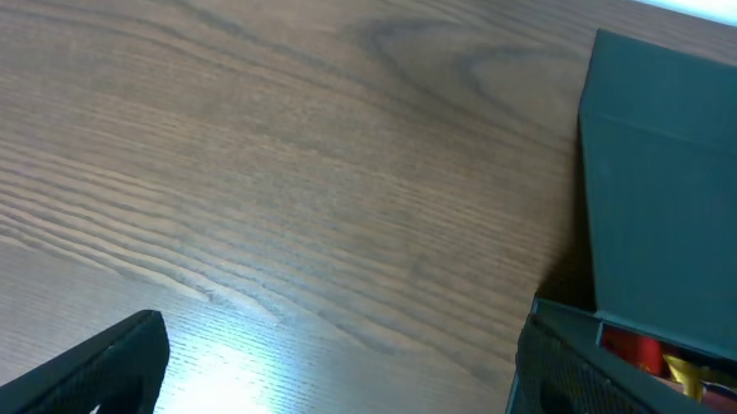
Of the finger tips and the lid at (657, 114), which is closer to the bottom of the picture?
The finger tips
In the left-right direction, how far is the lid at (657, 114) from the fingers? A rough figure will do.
Right 0.28 metres
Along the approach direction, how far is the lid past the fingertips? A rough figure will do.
About 0.27 metres
